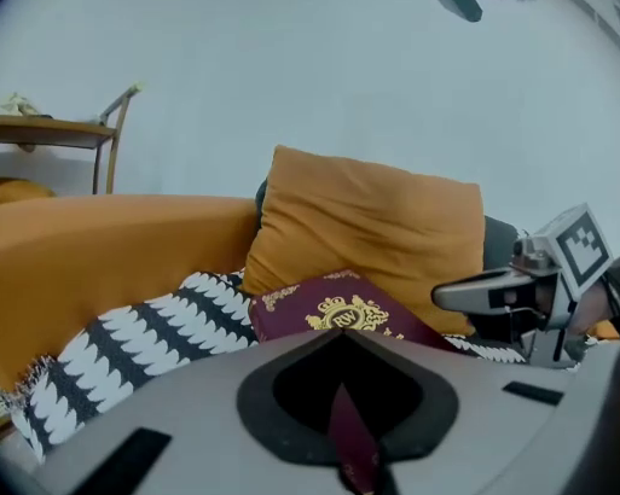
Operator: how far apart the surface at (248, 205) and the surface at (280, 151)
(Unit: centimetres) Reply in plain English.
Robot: Measured in 3D, the distance from the surface at (248, 205) to the surface at (280, 151) is 14.2 centimetres.
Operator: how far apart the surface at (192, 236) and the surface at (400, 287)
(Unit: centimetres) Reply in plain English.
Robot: Measured in 3D, the distance from the surface at (192, 236) to the surface at (400, 287) is 35.6 centimetres.
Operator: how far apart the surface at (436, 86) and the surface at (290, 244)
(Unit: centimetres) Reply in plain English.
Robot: Measured in 3D, the distance from the surface at (436, 86) to the surface at (290, 244) is 69.8 centimetres.
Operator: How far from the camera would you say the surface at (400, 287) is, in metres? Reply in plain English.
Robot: The camera is separated from the surface at (400, 287) by 0.287 metres.
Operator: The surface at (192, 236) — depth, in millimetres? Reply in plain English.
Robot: In this image, the depth of the surface at (192, 236) is roughly 275 millimetres.
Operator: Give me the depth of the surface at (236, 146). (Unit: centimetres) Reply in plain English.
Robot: The surface at (236, 146) lies at roughly 63.0 centimetres from the camera.
